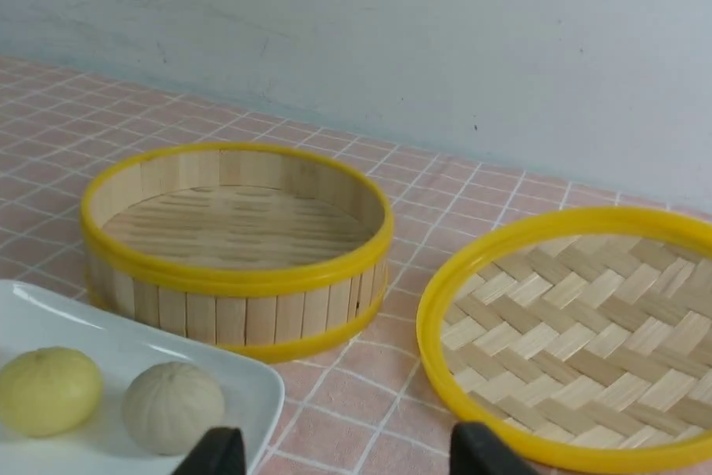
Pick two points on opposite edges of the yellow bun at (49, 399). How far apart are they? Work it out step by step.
Real size ≈ 4.6 cm
Edges: (37, 350), (58, 433)
Size in pixels = √((58 − 37)² + (433 − 350)²) = 86 px
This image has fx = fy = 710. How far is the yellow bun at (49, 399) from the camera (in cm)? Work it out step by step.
Distance from the camera = focal length × real size / size in pixels = 710 × 4.6 / 86 = 38.0 cm
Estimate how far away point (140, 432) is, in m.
0.37
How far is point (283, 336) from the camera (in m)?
0.45
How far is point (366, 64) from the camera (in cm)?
80.3
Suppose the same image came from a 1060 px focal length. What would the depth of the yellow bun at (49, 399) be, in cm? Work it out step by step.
Distance from the camera = focal length × real size / size in pixels = 1060 × 4.6 / 86 = 56.7 cm
